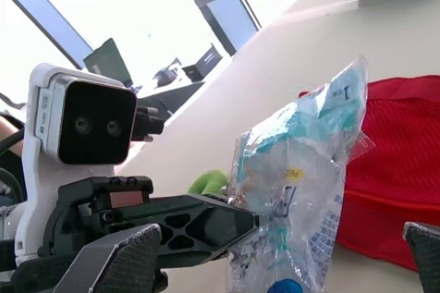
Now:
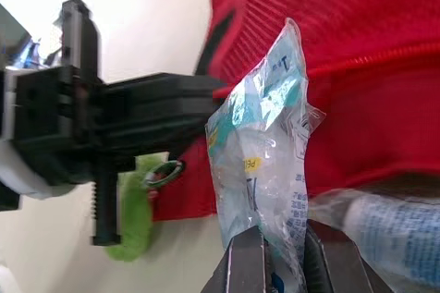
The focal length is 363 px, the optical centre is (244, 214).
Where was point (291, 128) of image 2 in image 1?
moved
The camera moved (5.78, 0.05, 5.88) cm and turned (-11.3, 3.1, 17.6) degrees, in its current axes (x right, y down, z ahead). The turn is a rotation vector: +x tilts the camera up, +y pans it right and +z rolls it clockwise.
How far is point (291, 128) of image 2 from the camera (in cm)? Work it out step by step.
In image 1: it moved, so can't triangulate
Depth by eye ≈ 9.4 cm
